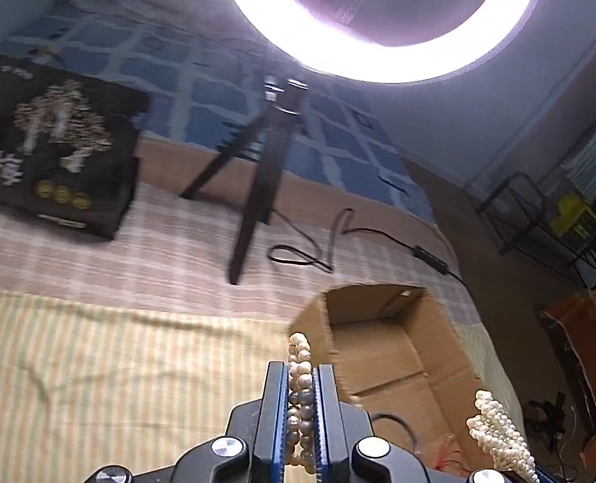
farthest of point (533, 86) and point (72, 91): point (533, 86)
farthest of point (427, 339) and point (200, 355): point (427, 339)
farthest of point (192, 50) and point (318, 336): point (192, 50)
point (533, 86) / point (72, 91) distance (cm): 213.0
camera-to-point (20, 255) distance (cm): 26.7
